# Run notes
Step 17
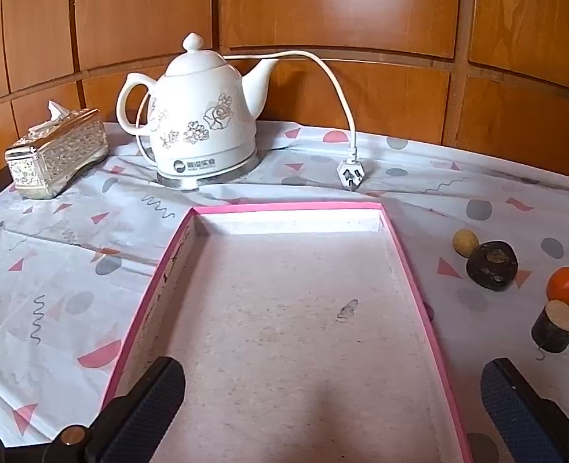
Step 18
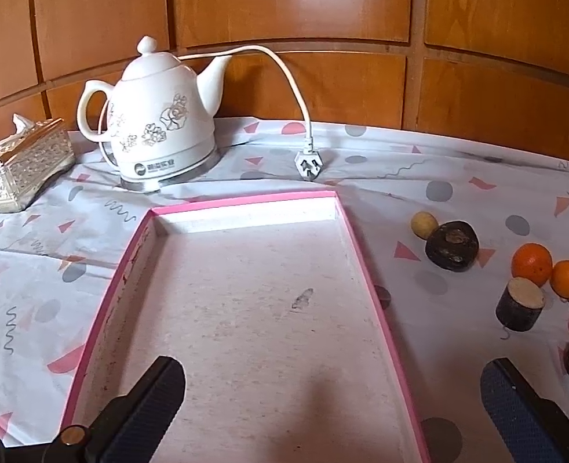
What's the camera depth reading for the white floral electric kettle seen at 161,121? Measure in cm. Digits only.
40.8
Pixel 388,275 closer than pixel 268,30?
Yes.
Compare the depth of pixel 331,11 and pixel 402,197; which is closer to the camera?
pixel 402,197
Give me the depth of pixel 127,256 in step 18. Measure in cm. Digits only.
28.0
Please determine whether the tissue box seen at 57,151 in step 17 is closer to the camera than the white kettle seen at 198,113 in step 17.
No.
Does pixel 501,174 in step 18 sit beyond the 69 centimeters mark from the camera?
No.
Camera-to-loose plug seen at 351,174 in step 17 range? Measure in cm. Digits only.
43.0
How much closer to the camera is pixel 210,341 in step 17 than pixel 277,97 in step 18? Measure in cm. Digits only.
29.7
